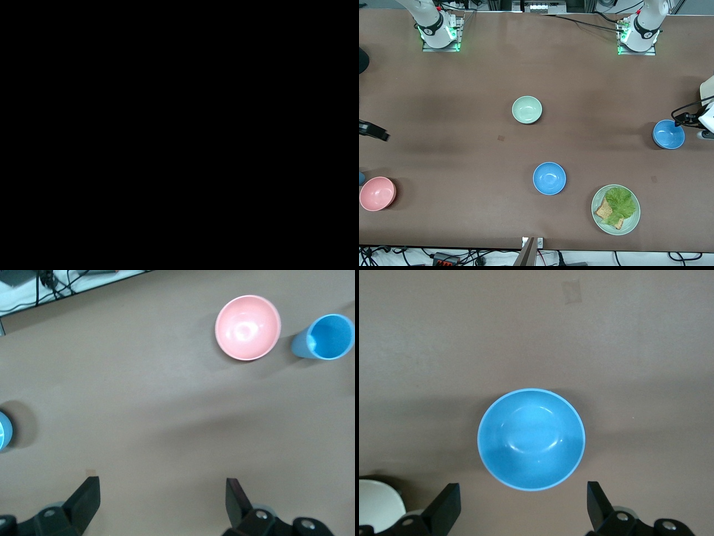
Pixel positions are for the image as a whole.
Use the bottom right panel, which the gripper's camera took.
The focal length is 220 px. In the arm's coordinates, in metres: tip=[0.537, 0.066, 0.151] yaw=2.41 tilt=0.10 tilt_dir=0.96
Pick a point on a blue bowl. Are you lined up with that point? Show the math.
Blue bowl: at (531, 447)
Where the gripper would land: (529, 428)
Offset right in the picture: about 0.002 m
Offset up in the picture: about -0.029 m
Picture right, in the arm's axes = (cos(yaw), sin(yaw)) = (cos(2.41), sin(2.41)) = (-0.744, 0.668)
Picture up, in the arm's axes = (-sin(yaw), cos(yaw)) = (-0.668, -0.744)
Move = offset right * picture right + offset up * picture up = 0.002 * (-0.744, 0.668) + (-0.029) * (-0.668, -0.744) = (0.018, 0.023) m
New position = tip + move = (0.537, 0.066) + (0.018, 0.023) = (0.555, 0.089) m
Distance to move = sqrt(0.018^2 + 0.023^2) = 0.029 m
Lined up (within 0.02 m)? 0.029 >= 0.02, so no
